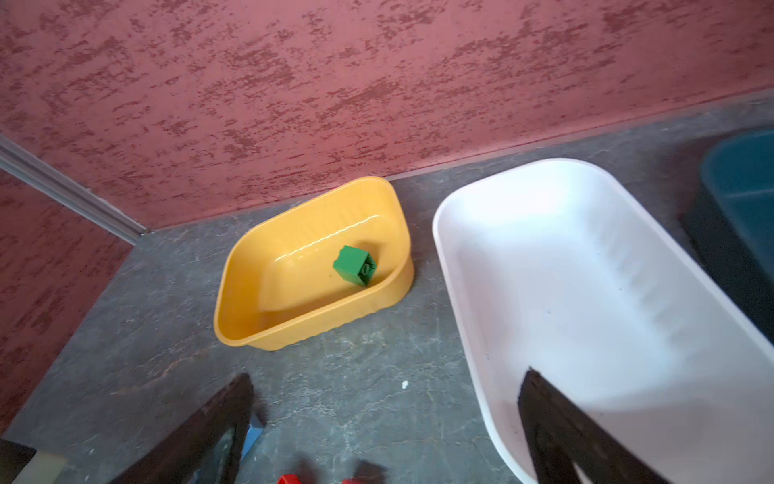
How far is the white container at (544, 251) from the end effector fingertips?
Options: 720mm | 260mm | 433mm
-> 260mm
The yellow container at (234, 268): nearer than 600mm to the end effector's fingertips?
Options: No | Yes
-> Yes
